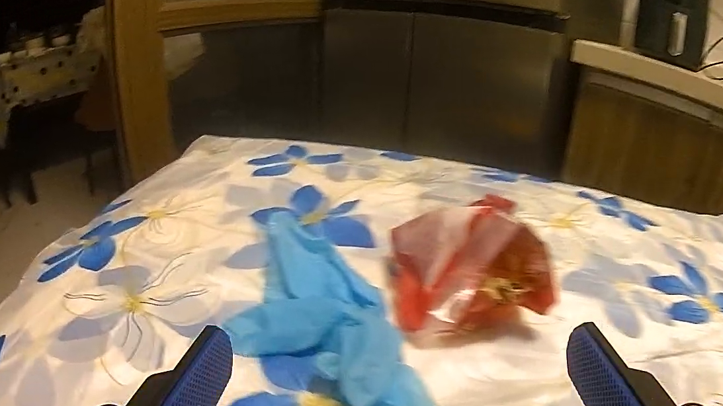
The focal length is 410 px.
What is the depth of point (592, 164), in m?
0.88
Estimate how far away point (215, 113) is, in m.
1.09
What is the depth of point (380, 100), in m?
1.06
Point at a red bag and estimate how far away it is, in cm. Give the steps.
Location: (466, 268)
Endpoints: (450, 207), (483, 329)
Size in the image = √((483 − 450)² + (329 − 207)²) = 126 px
Actual size ≈ 7.0 cm
Depth = focal length × actual size / size in the image = 410 × 7.0 / 126 = 22.8 cm
